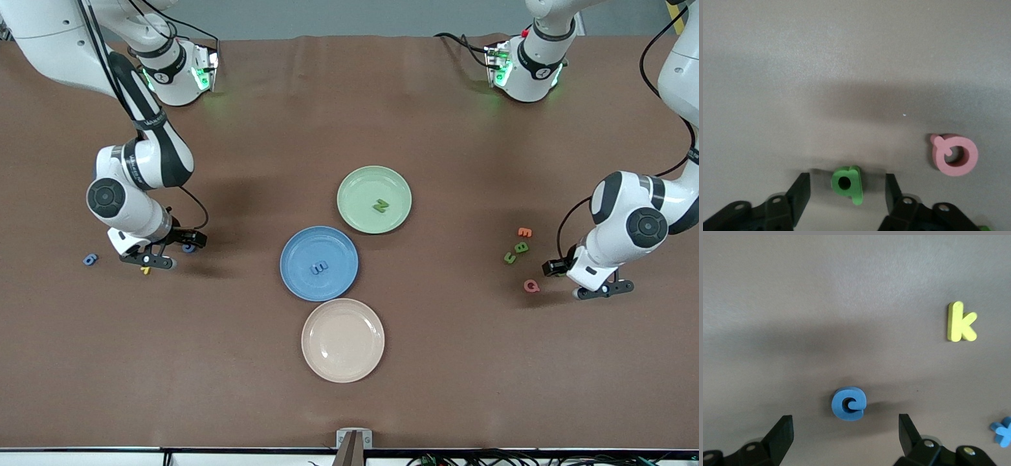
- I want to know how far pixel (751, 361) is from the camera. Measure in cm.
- Approximately 16.5 centimetres.
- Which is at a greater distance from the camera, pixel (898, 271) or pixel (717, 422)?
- Pixel (717, 422), by depth.
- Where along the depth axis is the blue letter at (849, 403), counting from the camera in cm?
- The blue letter at (849, 403) sits about 16.8 centimetres away.
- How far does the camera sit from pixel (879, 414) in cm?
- That's 17.9 centimetres.
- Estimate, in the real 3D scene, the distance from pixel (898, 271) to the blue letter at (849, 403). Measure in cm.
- Estimated: 12.0 centimetres.
